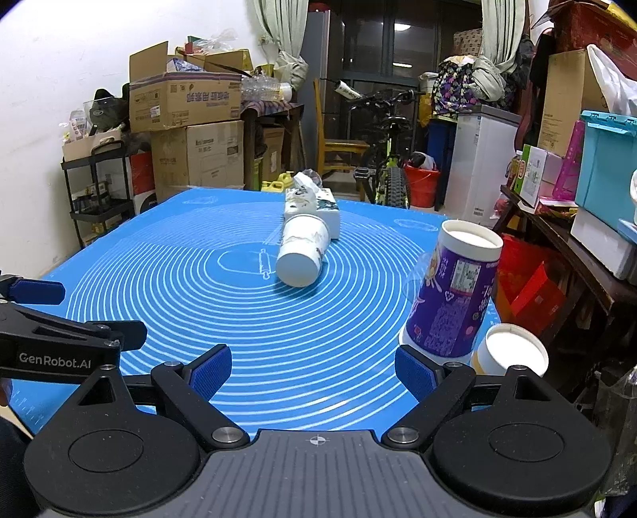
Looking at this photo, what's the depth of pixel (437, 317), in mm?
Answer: Measured from the camera, pixel (437, 317) is 235 millimetres away.
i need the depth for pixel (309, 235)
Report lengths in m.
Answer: The z-distance from the camera to pixel (309, 235) is 0.358 metres.
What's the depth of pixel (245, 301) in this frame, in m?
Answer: Pixel (245, 301) lies at roughly 0.333 metres from the camera.
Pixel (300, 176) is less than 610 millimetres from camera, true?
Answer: Yes
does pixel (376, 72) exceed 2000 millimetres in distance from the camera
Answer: Yes
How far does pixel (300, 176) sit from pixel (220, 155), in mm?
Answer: Measured in 3D, the distance from pixel (220, 155) to pixel (300, 176) is 911 millimetres.
